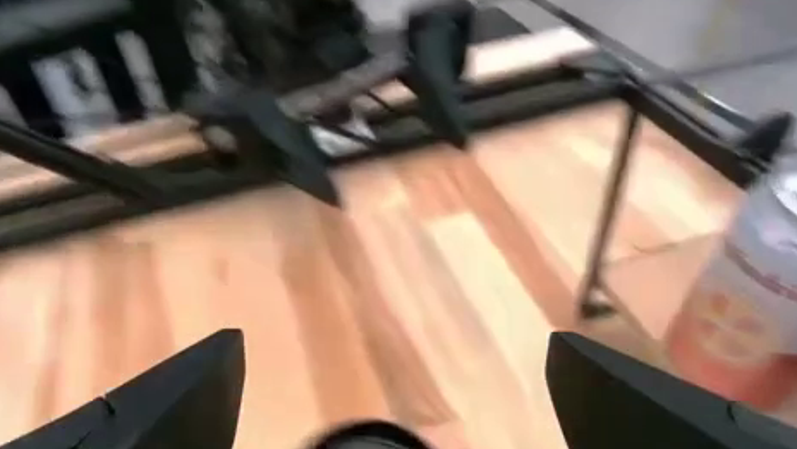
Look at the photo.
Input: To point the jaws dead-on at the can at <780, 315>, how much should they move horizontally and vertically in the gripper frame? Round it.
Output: It's 19 centimeters to the right and 6 centimeters down in the gripper's frame.
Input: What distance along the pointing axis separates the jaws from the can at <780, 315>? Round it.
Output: About 13 centimeters, forward only.
